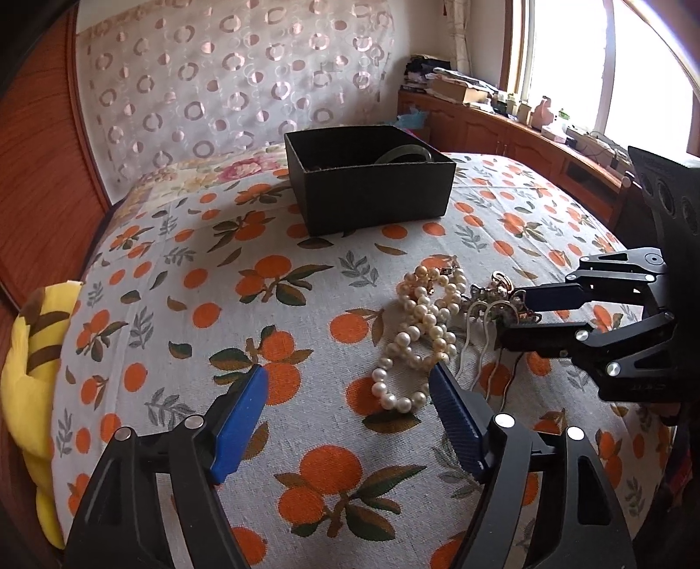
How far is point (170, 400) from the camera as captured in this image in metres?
0.120

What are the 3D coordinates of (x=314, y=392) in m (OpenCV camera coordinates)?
(-0.018, 0.048, 0.129)

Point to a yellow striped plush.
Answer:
(29,355)

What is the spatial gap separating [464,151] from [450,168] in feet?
5.426

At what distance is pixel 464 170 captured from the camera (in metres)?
0.325

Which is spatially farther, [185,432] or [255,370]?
[255,370]

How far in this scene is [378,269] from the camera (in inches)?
7.38

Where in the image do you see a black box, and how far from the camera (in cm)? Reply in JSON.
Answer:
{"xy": [370, 177], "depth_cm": 18.2}

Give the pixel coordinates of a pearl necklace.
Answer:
[422,326]

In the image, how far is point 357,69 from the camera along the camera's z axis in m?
1.497

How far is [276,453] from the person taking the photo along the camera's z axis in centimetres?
10.8

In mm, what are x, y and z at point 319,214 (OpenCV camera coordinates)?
(-23, -63, 195)

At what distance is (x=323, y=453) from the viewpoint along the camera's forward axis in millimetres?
109

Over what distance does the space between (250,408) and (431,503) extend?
0.090 m

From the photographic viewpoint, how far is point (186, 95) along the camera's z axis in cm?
119.6

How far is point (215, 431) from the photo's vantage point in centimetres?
6.8

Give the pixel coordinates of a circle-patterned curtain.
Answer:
(228, 79)

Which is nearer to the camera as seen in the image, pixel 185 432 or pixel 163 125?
pixel 185 432

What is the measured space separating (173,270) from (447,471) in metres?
0.235

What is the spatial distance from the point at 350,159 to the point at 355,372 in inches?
9.66

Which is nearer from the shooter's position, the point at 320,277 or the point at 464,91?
the point at 320,277
